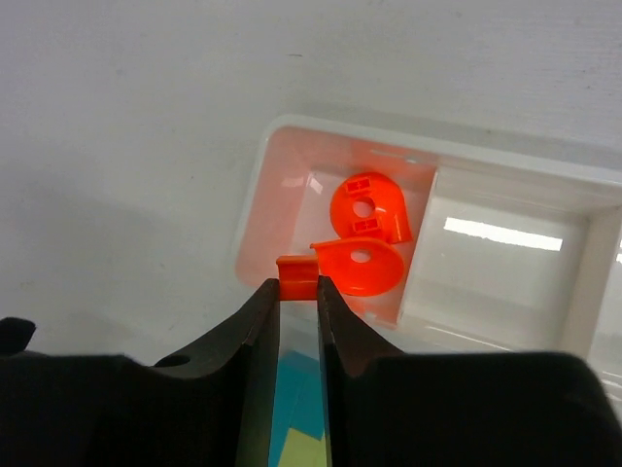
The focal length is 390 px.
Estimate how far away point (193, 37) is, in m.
0.291
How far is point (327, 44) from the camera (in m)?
0.261
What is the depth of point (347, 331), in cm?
9.1
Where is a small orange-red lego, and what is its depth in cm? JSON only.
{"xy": [297, 274], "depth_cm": 15.0}
